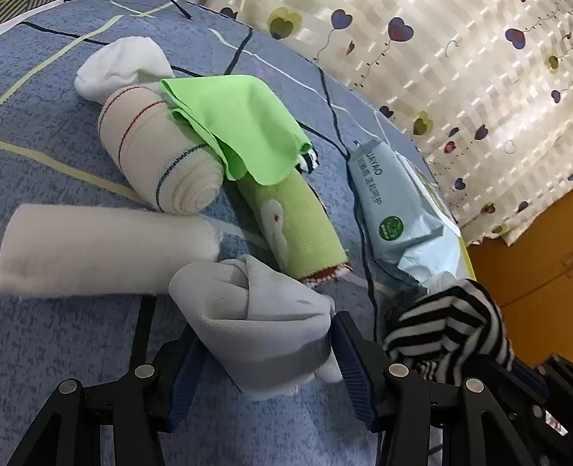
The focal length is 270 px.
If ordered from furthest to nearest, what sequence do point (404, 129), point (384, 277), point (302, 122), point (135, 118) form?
1. point (404, 129)
2. point (302, 122)
3. point (384, 277)
4. point (135, 118)

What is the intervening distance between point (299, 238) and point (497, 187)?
3.405 feet

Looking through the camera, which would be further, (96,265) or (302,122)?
(302,122)

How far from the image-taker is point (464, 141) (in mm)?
742

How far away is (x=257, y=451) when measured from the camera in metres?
0.102

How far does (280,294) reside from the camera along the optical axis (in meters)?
0.100

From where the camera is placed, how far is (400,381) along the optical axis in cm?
6.9

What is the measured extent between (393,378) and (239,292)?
6.0 cm

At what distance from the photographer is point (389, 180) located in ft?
0.833

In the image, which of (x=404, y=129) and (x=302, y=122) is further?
(x=404, y=129)

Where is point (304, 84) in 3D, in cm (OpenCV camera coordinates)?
(3.2, -23.4, 38.6)

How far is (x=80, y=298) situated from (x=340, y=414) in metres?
0.159

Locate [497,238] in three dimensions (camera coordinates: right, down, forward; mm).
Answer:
(899, 8, 902)

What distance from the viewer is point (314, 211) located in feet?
0.454

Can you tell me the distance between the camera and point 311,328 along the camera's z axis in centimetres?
9.7

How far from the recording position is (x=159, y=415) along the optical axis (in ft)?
0.184

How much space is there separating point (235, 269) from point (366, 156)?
23.0cm

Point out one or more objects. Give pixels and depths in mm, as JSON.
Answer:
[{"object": "green cloth", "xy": [239, 127], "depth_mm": 132}, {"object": "white sock", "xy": [124, 65], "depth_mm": 112}, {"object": "beige striped roll", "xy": [159, 163], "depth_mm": 106}, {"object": "white roll", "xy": [102, 252], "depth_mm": 87}, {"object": "green towel roll", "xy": [297, 225], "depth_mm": 130}]
